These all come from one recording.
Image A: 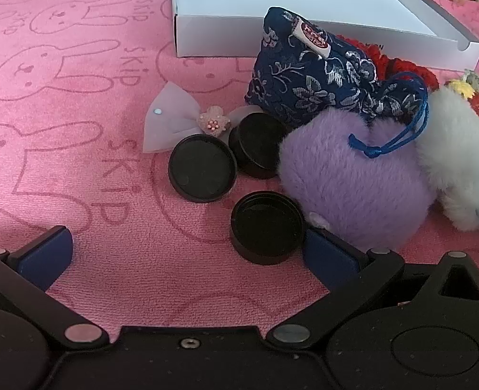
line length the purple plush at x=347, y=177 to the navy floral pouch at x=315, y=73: 0.05 metres.
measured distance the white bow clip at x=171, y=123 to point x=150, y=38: 0.13 metres.
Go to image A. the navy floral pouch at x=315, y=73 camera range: 0.16 metres.
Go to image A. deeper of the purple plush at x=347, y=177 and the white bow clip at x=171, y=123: The white bow clip.
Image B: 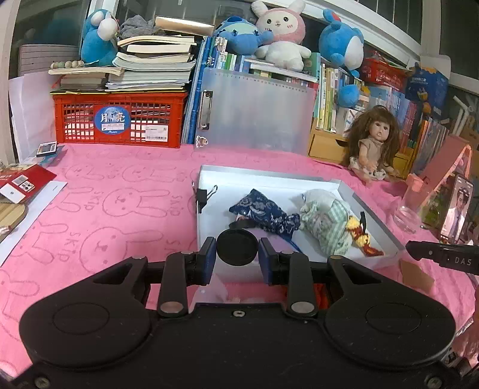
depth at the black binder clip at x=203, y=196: 0.31 metres.
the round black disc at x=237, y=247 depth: 0.15 metres.
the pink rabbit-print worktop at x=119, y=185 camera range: 0.35 metres.
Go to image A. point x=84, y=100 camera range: 0.21 metres.
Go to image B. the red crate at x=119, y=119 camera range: 0.50 metres.
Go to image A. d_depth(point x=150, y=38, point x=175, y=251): 0.11 metres.
